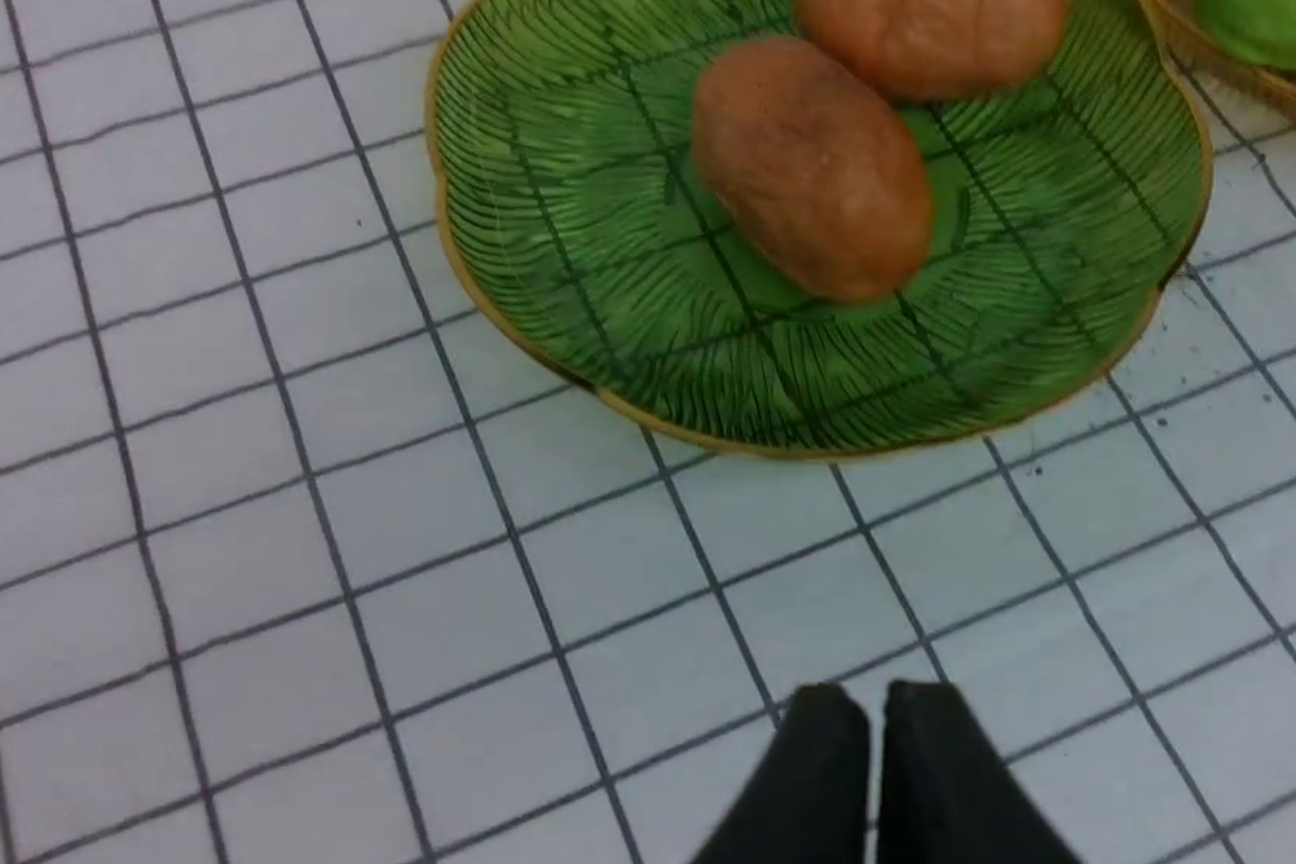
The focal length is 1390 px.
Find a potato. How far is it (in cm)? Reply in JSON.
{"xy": [804, 147], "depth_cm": 40.4}
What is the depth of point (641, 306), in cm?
44.6
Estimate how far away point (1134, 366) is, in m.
0.451
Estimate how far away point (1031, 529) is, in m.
0.420
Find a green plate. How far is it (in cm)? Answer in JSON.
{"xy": [613, 273], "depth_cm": 45.2}
